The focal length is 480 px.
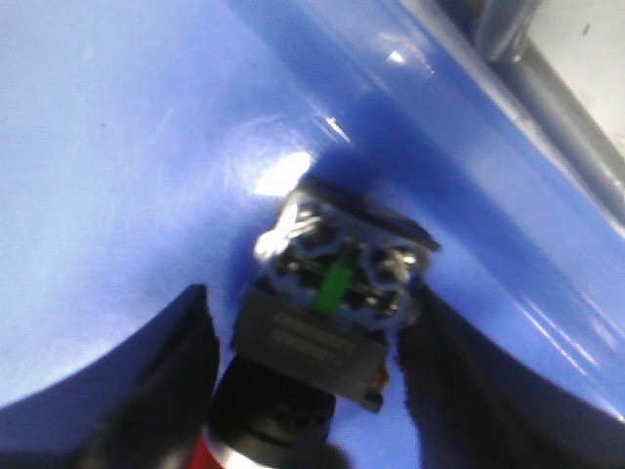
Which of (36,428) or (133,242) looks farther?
(133,242)

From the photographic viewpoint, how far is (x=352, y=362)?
0.345ft

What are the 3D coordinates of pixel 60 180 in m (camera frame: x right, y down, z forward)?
(-0.070, -0.009, 0.133)

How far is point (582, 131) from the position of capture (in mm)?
110

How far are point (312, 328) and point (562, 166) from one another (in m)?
0.069

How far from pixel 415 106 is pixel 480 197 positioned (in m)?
0.027

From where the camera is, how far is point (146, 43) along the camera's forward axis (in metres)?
0.124

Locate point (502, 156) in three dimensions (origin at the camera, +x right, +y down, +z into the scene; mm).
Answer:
(44, -13, 113)

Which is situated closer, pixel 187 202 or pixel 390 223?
pixel 390 223

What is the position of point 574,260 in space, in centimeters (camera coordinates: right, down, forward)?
(6.3, 1.1, 11.6)

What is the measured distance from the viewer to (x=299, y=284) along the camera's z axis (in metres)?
0.108

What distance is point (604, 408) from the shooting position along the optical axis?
0.431 ft

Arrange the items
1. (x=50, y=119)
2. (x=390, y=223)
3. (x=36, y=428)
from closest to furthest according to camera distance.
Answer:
(x=36, y=428)
(x=390, y=223)
(x=50, y=119)

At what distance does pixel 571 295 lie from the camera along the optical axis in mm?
118

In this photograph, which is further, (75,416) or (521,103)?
(521,103)

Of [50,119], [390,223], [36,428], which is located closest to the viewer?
[36,428]

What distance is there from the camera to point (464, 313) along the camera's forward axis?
129mm

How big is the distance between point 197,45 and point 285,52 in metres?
0.023

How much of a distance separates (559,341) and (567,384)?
13 millimetres

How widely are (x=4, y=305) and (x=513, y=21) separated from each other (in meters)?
0.155

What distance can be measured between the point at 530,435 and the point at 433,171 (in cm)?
6.6

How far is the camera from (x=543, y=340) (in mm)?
130

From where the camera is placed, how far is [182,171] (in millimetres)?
130
